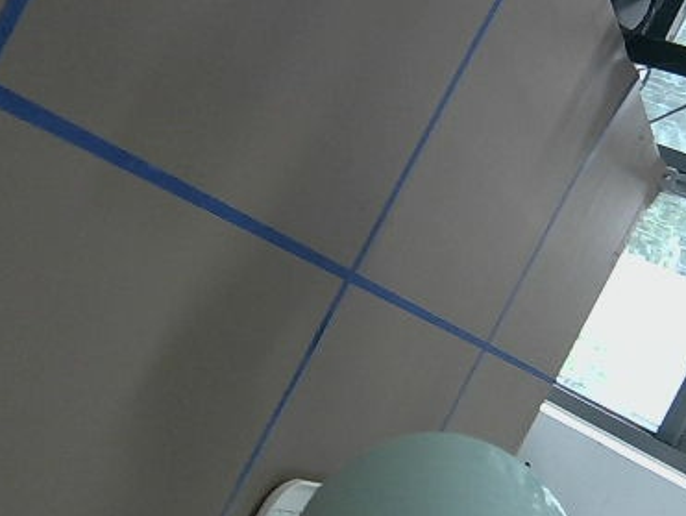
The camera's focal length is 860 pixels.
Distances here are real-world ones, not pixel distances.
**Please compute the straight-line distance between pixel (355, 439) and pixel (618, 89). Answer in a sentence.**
The estimated distance from pixel (618, 89) to pixel (355, 439) is 538 millimeters.

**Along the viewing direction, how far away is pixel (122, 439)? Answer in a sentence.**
In camera coordinates, pixel (122, 439) has a depth of 575 millimeters.

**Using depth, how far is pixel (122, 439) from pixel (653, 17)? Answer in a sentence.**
A string stretched from pixel (122, 439) to pixel (653, 17) would measure 996 millimeters.

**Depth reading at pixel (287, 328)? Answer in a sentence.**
The depth of pixel (287, 328) is 679 millimeters.

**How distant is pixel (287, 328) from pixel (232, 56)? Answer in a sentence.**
The distance from pixel (232, 56) to pixel (287, 328) is 246 millimeters.

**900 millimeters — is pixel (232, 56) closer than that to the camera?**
yes

